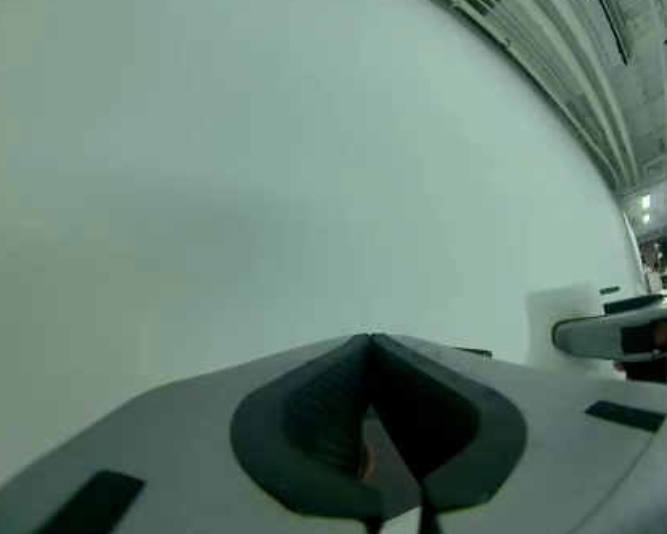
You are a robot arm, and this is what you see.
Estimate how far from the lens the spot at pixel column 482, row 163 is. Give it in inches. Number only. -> 17.4
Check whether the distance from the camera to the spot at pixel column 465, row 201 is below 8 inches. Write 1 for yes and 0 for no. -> 0
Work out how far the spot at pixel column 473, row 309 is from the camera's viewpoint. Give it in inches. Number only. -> 13.4
